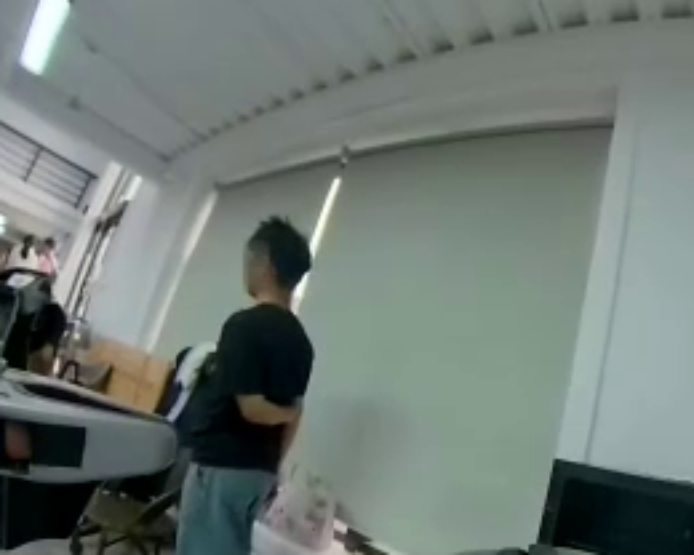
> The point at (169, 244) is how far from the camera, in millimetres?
4070 millimetres.
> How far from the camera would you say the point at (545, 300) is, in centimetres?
152.4 centimetres.
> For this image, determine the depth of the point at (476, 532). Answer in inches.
52.6 inches.
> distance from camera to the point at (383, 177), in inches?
103.5 inches.
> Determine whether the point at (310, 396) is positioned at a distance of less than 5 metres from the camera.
Yes.
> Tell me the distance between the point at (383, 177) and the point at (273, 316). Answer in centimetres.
150.5 centimetres.
